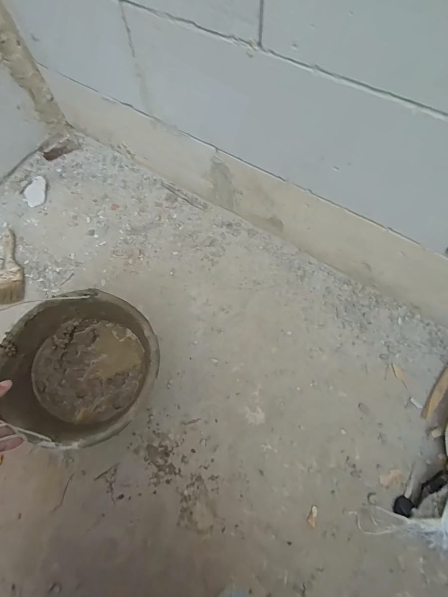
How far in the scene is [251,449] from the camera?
610 mm

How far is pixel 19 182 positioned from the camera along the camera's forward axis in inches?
33.62

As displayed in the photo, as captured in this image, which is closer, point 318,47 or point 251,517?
point 318,47

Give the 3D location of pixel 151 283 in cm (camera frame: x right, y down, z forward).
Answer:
(-16.9, -3.7, 74.3)

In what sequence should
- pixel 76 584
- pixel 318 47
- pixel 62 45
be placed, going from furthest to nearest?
pixel 62 45, pixel 76 584, pixel 318 47

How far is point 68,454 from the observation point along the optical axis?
0.608 m

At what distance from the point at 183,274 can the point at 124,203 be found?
0.856 ft

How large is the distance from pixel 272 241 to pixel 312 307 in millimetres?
184

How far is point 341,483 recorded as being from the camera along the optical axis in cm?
58.4

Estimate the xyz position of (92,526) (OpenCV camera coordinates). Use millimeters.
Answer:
(-232, 400, 572)

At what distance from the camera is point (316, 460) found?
604mm

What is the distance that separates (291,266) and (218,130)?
0.338 m

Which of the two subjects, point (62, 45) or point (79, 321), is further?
point (62, 45)

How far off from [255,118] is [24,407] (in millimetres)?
646

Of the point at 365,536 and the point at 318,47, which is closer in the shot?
the point at 318,47

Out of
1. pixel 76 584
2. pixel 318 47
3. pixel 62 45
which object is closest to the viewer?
pixel 318 47

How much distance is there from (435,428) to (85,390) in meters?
0.637

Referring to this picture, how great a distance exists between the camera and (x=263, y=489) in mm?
589

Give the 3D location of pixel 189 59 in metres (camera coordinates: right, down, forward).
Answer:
(-0.060, -0.413, 0.541)

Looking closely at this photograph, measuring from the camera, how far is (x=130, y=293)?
733 millimetres

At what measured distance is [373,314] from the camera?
70.1 cm

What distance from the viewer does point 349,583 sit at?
533 mm

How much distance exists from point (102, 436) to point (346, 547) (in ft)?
1.441
